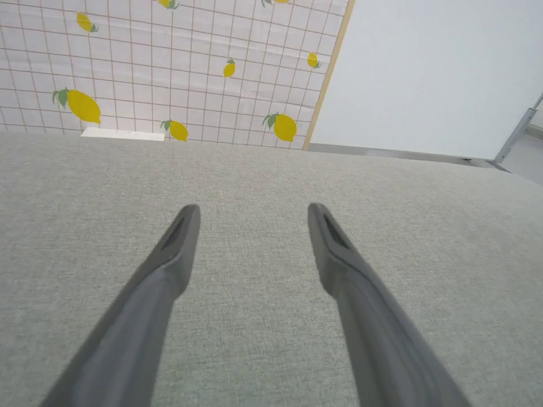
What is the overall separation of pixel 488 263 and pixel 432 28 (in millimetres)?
1052

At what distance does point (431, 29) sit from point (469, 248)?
3.412 feet

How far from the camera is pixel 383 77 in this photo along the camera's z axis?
3.463 feet

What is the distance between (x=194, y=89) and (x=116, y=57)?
21.0cm

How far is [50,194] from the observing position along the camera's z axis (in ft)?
0.649

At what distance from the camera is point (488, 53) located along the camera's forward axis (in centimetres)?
110.4

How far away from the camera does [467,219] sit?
0.318 meters

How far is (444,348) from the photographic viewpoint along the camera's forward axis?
178mm

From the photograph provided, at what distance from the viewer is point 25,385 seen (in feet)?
0.354

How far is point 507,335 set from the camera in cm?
20.0

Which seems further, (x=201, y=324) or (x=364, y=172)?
(x=364, y=172)

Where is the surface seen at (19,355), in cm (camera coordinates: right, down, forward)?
(-11.8, 7.2, 11.5)

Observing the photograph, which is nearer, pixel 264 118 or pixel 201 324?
pixel 201 324

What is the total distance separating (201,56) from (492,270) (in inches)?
28.83

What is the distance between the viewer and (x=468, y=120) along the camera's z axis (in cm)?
129.3

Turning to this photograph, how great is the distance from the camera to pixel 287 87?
2.656ft

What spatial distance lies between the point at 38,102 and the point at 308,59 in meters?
0.750

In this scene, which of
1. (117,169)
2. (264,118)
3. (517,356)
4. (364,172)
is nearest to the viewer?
(517,356)

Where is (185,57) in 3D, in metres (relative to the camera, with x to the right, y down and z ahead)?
(-0.224, -0.384, 0.687)

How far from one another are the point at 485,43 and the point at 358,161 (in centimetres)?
110.5

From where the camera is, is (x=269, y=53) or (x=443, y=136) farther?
(x=443, y=136)

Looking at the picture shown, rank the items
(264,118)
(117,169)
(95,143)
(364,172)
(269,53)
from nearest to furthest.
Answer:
(117,169)
(95,143)
(364,172)
(269,53)
(264,118)

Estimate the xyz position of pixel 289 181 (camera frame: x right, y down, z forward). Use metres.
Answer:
(0.019, -0.024, 0.297)
